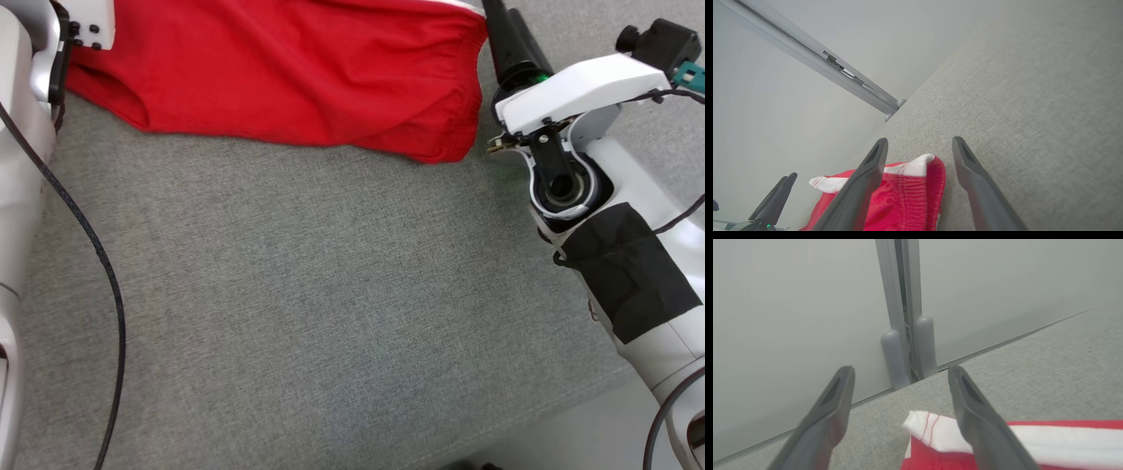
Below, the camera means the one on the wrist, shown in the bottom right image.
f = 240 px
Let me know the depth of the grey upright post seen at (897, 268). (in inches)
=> Roughly 15.4in.
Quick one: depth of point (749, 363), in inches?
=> Somewhere near 14.1in.
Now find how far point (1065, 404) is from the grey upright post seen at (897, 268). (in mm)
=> Estimated: 316mm.
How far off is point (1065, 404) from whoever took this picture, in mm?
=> The depth is 171mm.
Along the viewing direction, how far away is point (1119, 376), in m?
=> Close to 0.185m.
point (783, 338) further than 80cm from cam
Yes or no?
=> No.
